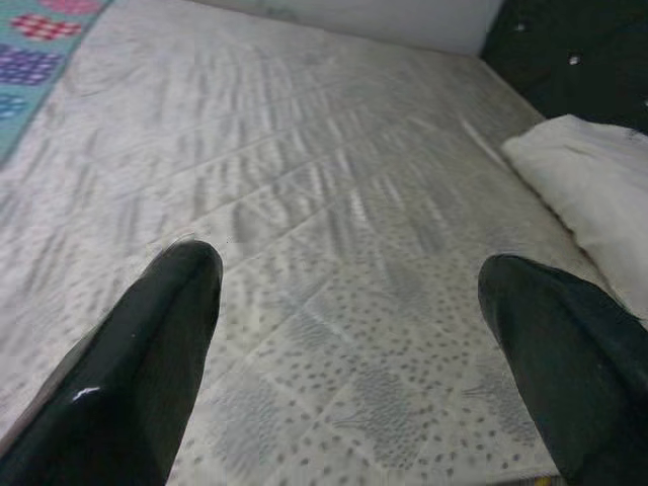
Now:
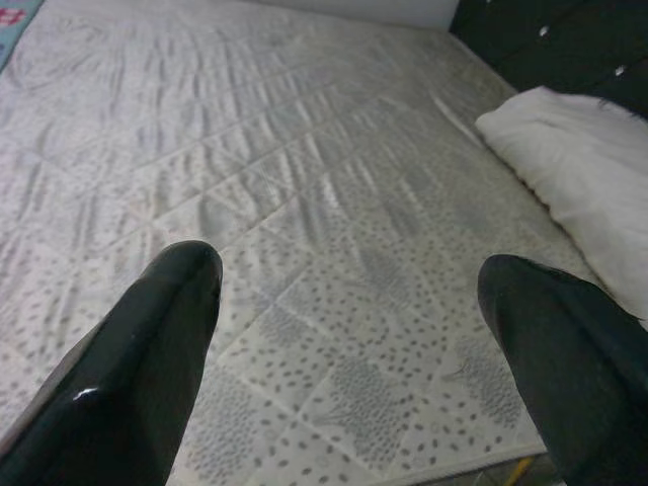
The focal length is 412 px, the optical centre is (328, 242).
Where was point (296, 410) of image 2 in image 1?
[318, 412]
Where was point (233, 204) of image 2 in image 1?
[265, 212]
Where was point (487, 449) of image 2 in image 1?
[504, 465]
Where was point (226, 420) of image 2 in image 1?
[252, 416]
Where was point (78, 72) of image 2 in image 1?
[126, 82]
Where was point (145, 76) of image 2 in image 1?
[187, 88]
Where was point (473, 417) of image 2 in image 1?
[491, 433]
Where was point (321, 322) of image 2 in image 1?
[345, 330]
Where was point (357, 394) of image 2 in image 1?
[378, 401]
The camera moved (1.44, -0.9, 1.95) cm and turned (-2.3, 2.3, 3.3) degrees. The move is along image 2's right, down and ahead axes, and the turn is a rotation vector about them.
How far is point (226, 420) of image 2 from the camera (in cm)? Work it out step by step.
In image 1: (252, 416)
Lens distortion: small
With the camera's turn undone = (252, 416) rotated by (2.3, -2.3, -3.3) degrees = (246, 403)
Parallax in x = 246 − 226 = 20 px
Pixels from centre = 246 − 328 = -82 px
Depth = (focal length × move right − pixels from centre × move ahead) ÷ parallax = (412 × 1.44 − (-82) × 1.95) ÷ 20 = (593.28 − (-159.9)) ÷ 20 = 753.18 ÷ 20 = 37.7 cm
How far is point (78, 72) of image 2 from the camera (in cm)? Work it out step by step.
In image 1: (126, 82)
Lens distortion: small
With the camera's turn undone = (126, 82) rotated by (2.3, -2.3, -3.3) degrees = (92, 72)
Parallax in x = 92 − 78 = 14 px
Pixels from centre = 92 − 328 = -236 px
Depth = (focal length × move right − pixels from centre × move ahead) ÷ parallax = (412 × 1.44 − (-236) × 1.95) ÷ 14 = (593.28 − (-460.2)) ÷ 14 = 1053.48 ÷ 14 = 75.2 cm
